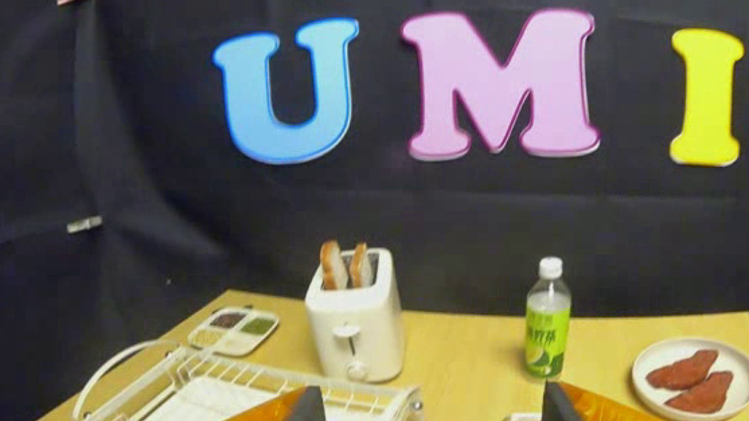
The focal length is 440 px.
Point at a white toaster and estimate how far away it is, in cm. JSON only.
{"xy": [354, 316], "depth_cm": 55.6}
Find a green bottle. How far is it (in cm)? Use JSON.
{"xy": [546, 303], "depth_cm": 54.5}
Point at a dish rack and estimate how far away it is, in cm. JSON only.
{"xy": [199, 386], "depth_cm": 53.5}
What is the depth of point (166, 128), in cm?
84.6
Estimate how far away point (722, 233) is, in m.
0.753
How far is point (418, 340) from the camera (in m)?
0.739
